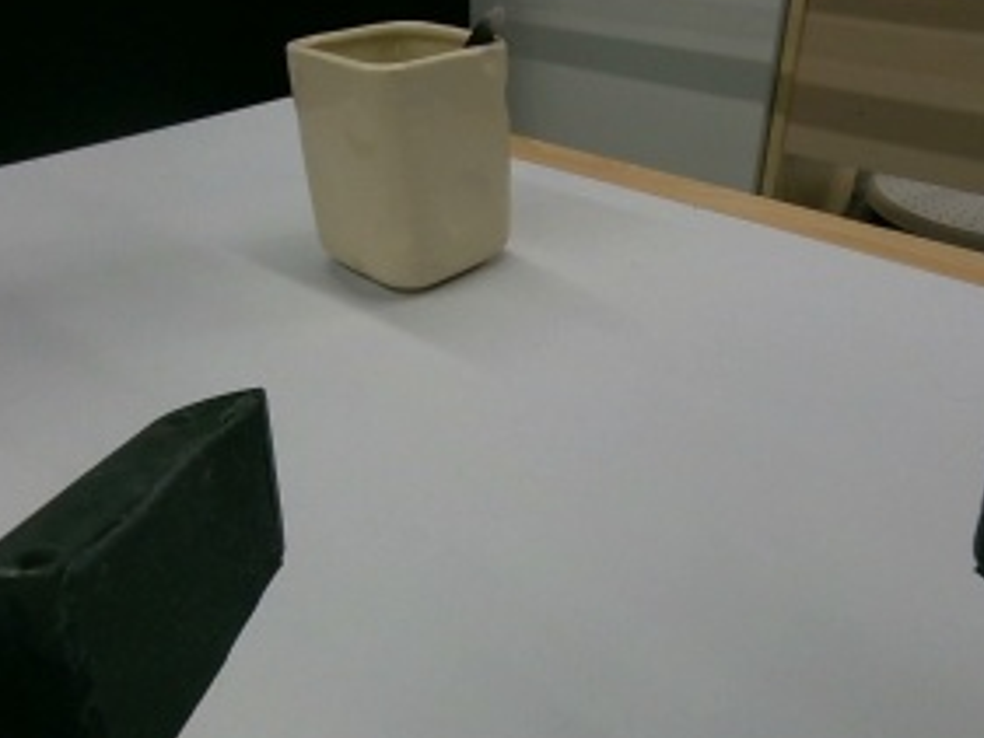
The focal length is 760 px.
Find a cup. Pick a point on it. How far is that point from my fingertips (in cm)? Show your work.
Where the fingertips would meet: at (619, 414), depth ≈ 11.2 cm
Cup: at (397, 92), depth ≈ 31.2 cm
Forward = object depth − fingertip depth = 31.2 − 11.2 = 20.0 cm
Right of the fingertips ≈ -7.5 cm
Down from the fingertips ≈ -12.0 cm
Distance = √(forward² + right² + down²) = √(20.0² + (-7.5)² + (-12.0)²) = 24.5 cm
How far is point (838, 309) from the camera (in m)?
0.363
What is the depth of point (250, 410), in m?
0.083
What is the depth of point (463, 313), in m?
0.357
